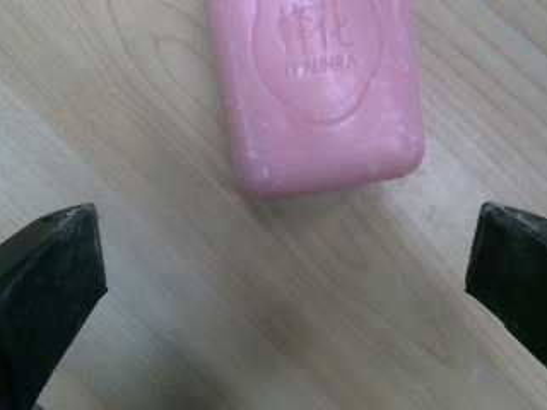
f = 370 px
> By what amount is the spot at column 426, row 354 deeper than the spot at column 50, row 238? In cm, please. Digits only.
6.4
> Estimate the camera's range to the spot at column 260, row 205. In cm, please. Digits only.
12.6
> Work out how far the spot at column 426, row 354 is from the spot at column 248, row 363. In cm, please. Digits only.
6.4
